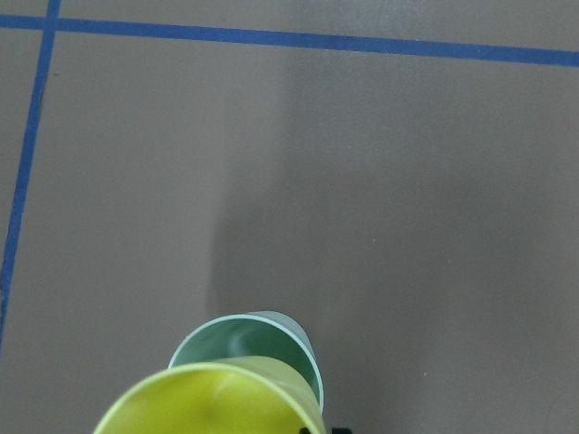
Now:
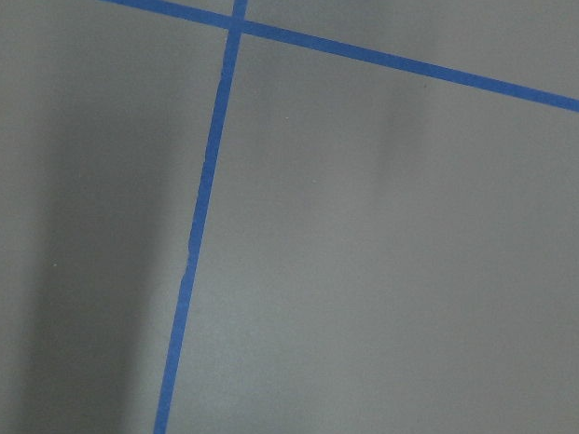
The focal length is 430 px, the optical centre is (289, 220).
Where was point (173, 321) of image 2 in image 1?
out of view
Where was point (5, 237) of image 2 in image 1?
[365, 340]
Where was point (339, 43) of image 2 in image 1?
out of view
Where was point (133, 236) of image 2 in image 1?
[521, 332]
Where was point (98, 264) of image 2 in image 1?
[479, 370]
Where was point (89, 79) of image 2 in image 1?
[453, 148]
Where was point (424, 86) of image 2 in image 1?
out of view
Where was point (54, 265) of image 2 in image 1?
[425, 374]
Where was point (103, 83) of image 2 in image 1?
[471, 150]
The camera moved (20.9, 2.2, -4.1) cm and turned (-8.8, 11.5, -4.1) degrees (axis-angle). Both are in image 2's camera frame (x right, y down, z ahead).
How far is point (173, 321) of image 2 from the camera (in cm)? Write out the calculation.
Same point in image 1: out of view, so can't triangulate
Estimated depth: about 35.2 cm
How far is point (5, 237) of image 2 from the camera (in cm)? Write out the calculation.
Same point in image 1: (365, 340)
Lens distortion: small
Without the rotation = (365, 340) rotated by (8.8, -11.5, 4.1) degrees = (271, 272)
Parallax in x = 271 - 5 = 266 px
Pixels from centre = 271 - 289 = -18 px
Depth = (focal length * move right - pixels from centre * move ahead) / parallax = (430 * 20.9 - (-18) * (-4.1)) / 266 = (8987 - 73.8) / 266 = 8913.2 / 266 = 33.5 cm
